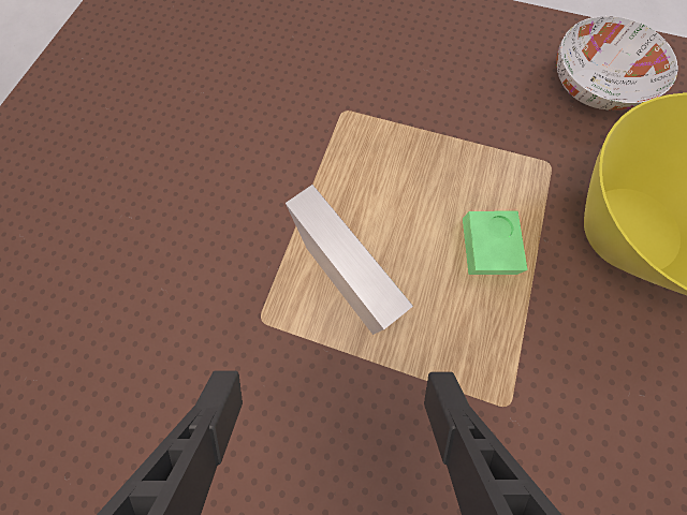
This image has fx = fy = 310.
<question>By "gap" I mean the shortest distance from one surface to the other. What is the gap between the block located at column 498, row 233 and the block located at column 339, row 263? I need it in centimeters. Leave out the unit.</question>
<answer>10</answer>
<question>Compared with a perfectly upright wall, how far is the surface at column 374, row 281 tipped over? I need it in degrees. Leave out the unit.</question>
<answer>90</answer>
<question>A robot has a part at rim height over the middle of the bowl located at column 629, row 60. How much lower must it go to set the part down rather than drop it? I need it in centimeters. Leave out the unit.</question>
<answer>4</answer>
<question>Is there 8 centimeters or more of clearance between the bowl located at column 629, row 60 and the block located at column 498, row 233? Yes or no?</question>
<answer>Yes</answer>
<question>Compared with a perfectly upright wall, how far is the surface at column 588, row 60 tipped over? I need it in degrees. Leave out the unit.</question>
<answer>59</answer>
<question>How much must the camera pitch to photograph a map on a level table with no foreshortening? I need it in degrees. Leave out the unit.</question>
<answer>16</answer>
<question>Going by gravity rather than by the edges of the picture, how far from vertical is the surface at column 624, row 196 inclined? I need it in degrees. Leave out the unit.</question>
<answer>90</answer>
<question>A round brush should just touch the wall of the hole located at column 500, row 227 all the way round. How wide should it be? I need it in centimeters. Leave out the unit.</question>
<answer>3</answer>
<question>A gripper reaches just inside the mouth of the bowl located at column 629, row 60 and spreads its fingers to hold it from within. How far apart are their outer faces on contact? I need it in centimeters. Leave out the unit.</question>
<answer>13</answer>
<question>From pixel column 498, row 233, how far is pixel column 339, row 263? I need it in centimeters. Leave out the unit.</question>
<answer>20</answer>
